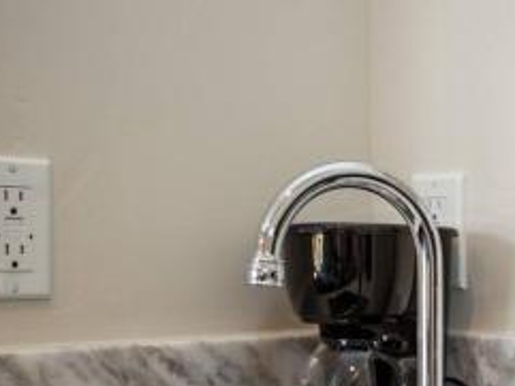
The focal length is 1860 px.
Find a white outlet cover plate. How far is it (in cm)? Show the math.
Pixel: (9, 227)
Edges: (9, 156), (9, 299)
Apparent size = 299 - 156 = 143 px
True size: about 10.9 cm
Depth = focal length * true size / apparent size = 1860 * 10.9 / 143 = 141.8 cm
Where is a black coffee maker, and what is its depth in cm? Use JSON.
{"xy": [351, 357], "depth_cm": 154.7}
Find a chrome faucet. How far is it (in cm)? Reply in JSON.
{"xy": [428, 316], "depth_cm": 142.1}
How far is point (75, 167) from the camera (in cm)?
146.8
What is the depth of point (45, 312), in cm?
145.4
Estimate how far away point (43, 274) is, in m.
1.45
